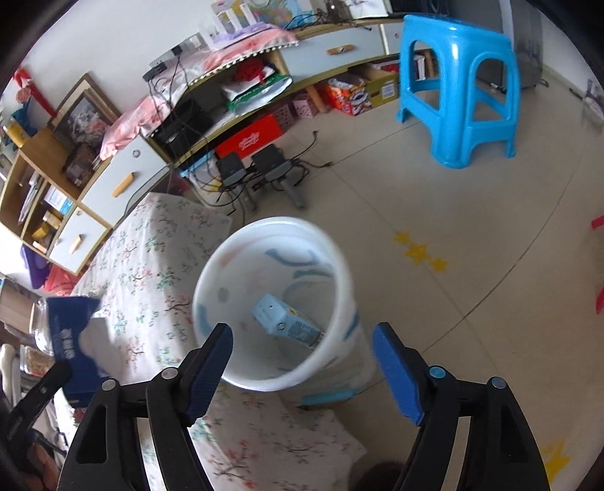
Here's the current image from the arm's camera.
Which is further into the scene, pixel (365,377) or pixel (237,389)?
pixel (365,377)
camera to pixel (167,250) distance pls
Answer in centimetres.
32.1 centimetres
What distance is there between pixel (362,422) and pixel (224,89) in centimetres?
111.2 centimetres
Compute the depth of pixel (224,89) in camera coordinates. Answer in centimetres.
65.9 centimetres
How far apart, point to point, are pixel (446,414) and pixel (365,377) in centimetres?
31.2 centimetres
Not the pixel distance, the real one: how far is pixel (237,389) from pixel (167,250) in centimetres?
23.3 centimetres
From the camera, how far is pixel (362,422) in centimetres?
39.4 centimetres
